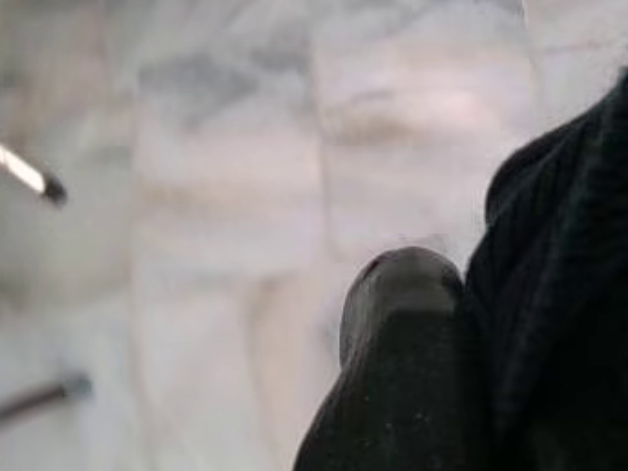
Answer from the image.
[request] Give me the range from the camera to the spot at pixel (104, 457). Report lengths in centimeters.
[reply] 85.1 cm
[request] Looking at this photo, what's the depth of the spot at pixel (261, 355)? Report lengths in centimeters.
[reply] 81.6 cm
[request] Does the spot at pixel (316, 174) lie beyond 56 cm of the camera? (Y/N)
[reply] Y
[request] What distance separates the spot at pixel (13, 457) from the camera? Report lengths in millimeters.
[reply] 893 mm
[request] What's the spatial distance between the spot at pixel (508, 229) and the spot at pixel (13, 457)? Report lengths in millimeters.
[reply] 934 mm
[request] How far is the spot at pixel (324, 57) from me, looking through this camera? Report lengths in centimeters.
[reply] 89.4 cm
